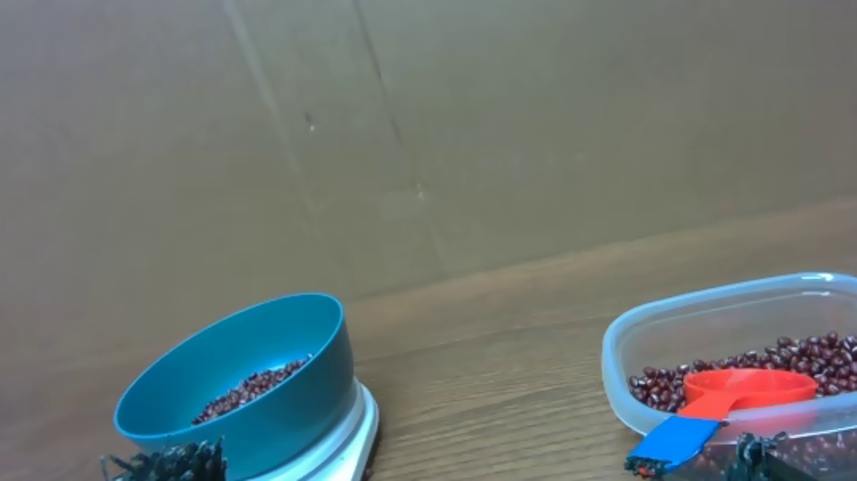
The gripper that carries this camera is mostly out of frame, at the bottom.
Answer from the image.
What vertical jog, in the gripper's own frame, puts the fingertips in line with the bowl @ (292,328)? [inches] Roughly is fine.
6 inches down

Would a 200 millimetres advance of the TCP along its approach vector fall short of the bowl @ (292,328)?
Yes

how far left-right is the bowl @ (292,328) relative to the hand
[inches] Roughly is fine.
6 inches left

